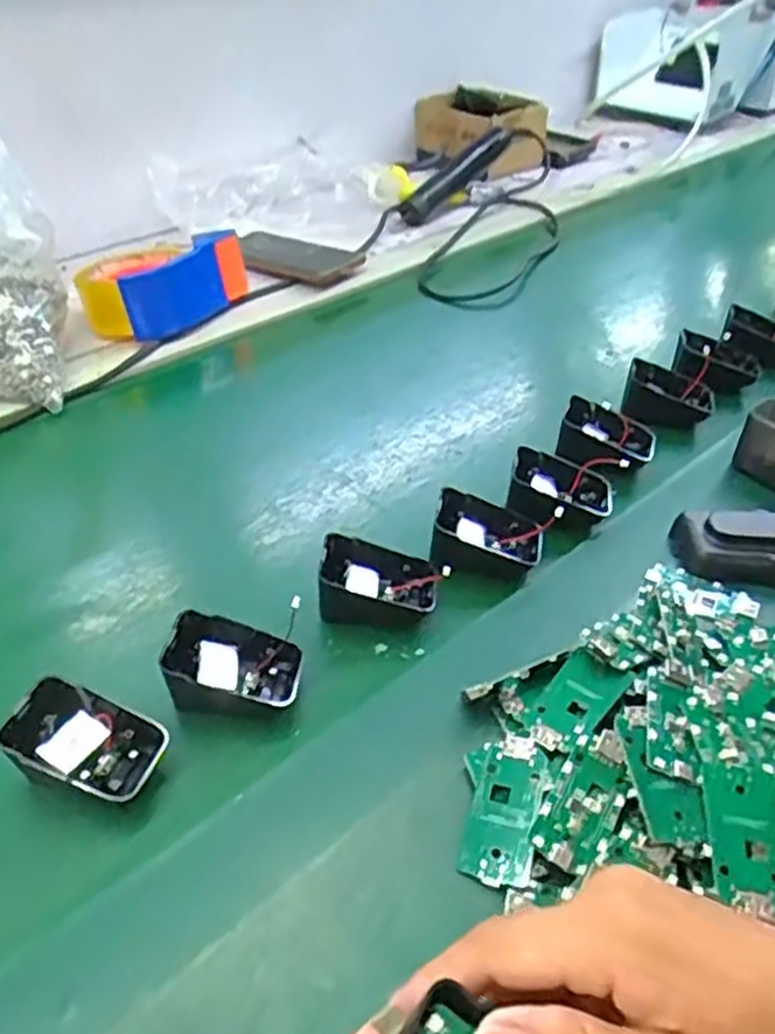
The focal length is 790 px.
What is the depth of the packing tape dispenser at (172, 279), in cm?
73.7
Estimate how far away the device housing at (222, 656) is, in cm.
41.2
